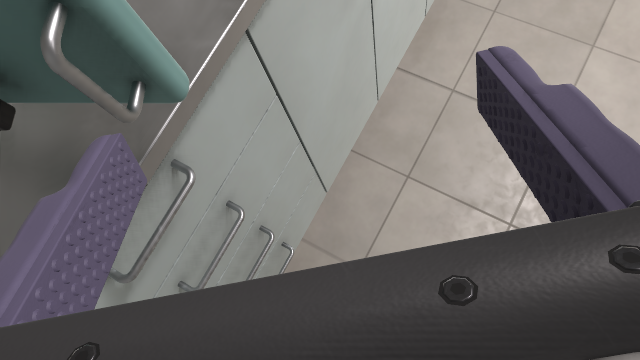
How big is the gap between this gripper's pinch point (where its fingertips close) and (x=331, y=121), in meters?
0.891

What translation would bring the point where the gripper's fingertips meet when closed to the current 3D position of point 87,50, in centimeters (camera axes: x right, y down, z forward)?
(-14.6, -6.6, 16.0)

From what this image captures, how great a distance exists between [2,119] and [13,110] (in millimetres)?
13

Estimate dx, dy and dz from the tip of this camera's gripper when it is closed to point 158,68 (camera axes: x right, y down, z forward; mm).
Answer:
(-109, -60, 188)

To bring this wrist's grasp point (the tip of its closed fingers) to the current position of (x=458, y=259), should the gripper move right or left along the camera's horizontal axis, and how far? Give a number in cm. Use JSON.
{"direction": "right", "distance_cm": 2.5}

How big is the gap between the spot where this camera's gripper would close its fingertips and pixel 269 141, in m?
0.638

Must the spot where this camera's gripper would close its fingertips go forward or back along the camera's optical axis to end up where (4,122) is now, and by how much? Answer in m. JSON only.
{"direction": "forward", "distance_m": 0.209}

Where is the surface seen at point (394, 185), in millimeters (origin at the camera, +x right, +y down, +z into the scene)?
(213, 16, 1362)

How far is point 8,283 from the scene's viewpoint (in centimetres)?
10.1

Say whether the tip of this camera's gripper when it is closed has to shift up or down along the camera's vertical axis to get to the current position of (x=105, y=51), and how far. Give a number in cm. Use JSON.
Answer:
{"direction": "up", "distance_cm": 6.5}

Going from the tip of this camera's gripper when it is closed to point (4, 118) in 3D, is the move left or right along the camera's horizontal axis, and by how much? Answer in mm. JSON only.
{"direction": "left", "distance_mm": 232}

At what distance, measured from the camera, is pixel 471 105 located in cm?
139.8

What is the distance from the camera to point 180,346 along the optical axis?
62mm

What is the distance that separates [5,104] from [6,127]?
0.017 metres

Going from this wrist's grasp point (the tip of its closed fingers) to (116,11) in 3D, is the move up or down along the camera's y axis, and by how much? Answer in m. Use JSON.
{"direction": "up", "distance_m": 0.082}

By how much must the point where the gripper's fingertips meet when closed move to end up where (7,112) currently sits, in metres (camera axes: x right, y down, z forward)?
(-0.232, -0.033, 0.212)

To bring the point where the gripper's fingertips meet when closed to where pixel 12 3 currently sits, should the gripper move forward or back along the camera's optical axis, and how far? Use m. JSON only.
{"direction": "forward", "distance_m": 0.116}

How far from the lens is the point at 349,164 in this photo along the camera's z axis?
4.593 feet

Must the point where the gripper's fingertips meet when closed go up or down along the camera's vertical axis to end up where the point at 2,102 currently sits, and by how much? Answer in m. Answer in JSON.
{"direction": "up", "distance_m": 0.039}
